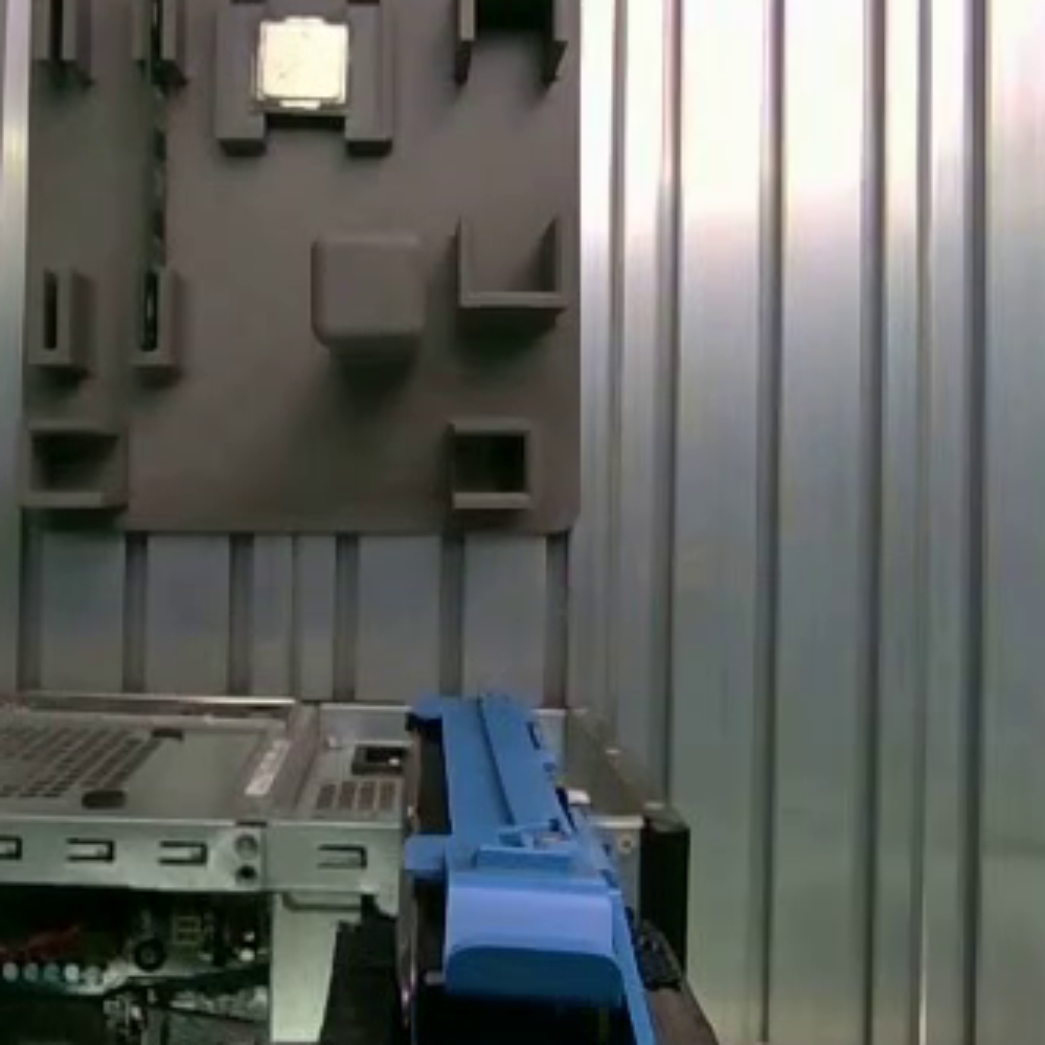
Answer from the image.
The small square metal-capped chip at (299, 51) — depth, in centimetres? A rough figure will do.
That's 45cm.
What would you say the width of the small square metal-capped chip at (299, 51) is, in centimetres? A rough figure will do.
Probably around 3cm.
